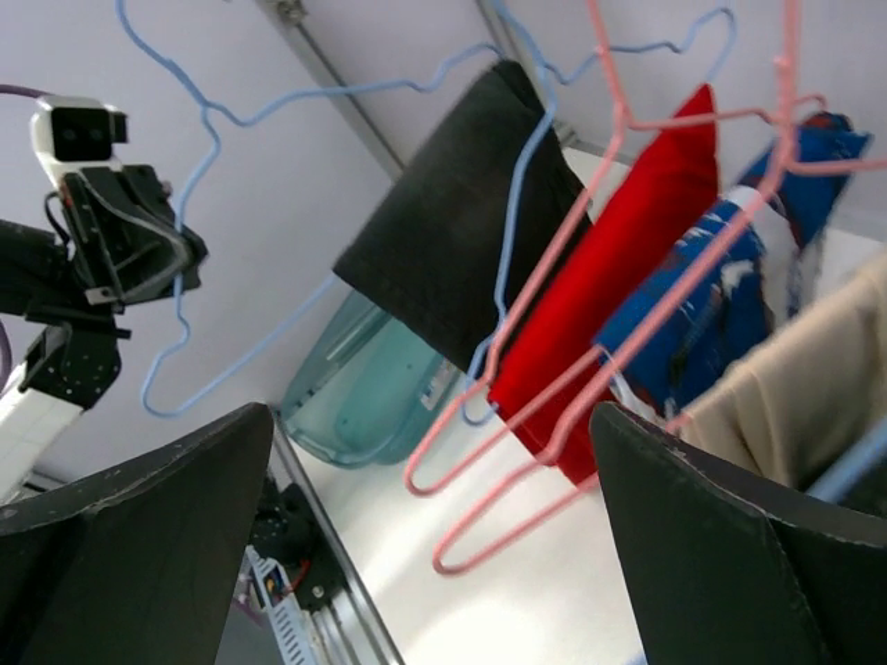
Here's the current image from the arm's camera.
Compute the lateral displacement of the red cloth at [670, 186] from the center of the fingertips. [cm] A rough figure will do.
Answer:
About 18 cm to the right.
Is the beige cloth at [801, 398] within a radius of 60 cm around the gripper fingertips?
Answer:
Yes
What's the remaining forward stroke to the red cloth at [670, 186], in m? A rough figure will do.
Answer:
0.29 m more.
